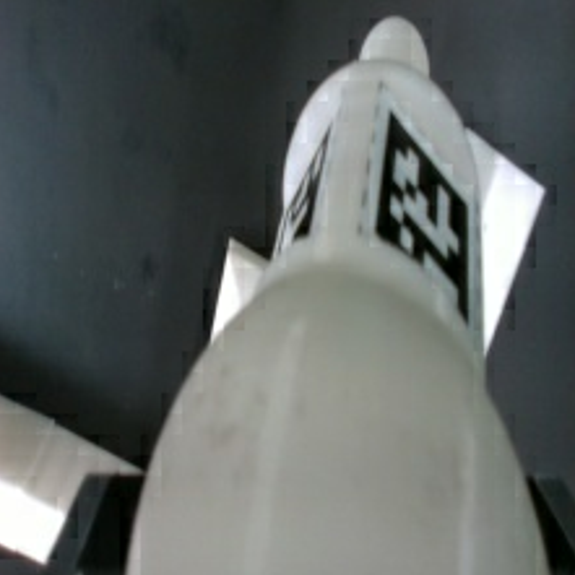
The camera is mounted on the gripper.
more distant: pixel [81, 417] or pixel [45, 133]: Pixel [81, 417]
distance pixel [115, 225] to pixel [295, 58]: 4 inches
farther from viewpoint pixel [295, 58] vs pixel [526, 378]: Pixel [526, 378]
